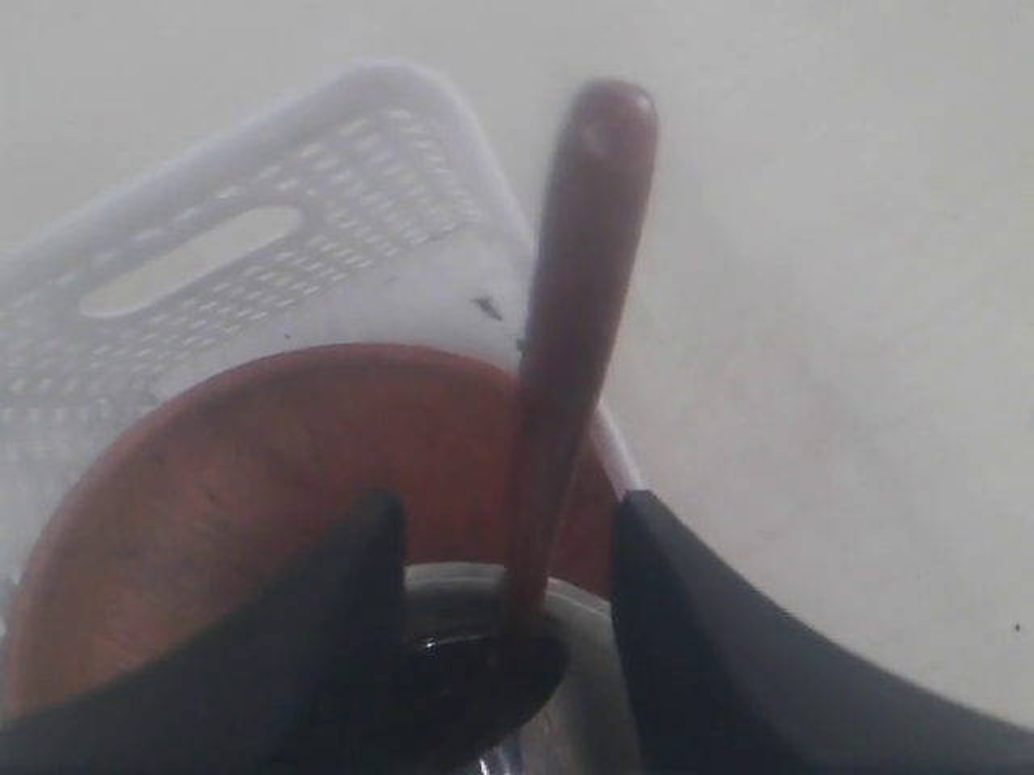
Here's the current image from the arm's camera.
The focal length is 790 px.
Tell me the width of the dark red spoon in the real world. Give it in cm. 2.4
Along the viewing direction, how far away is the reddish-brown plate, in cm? 18.5
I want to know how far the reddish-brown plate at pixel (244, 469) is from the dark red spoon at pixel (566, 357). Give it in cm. 8.7
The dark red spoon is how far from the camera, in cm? 21.7
